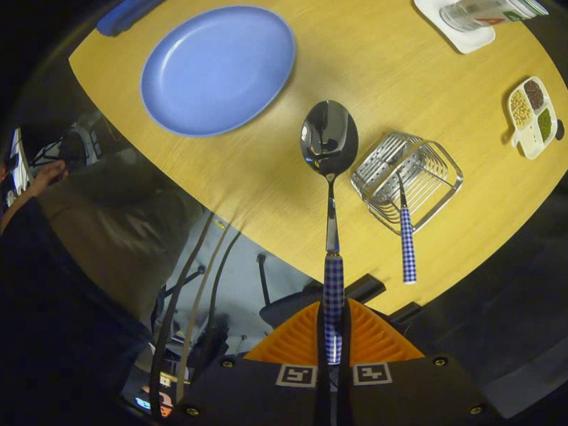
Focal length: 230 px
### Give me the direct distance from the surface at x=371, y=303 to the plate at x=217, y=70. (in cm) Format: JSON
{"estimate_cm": 54.7}

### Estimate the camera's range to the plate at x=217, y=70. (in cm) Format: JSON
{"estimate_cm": 23.0}

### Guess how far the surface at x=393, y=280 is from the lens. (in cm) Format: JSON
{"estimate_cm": 39.3}

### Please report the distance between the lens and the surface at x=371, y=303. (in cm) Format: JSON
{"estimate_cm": 43.3}

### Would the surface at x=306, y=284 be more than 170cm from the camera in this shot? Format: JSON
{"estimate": false}

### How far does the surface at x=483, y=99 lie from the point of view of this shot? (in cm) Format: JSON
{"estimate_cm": 20.8}

